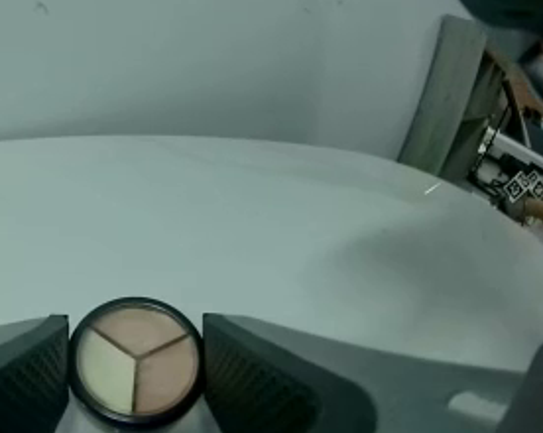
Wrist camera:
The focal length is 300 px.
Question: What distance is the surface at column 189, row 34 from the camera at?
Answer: 290 millimeters

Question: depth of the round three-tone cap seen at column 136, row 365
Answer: 95 millimeters

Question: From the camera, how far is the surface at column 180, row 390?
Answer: 98 millimeters

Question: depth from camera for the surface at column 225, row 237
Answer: 199 millimeters

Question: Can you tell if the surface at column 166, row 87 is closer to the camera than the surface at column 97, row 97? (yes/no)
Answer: No

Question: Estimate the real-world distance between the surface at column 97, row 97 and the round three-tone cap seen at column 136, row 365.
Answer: 269 millimeters

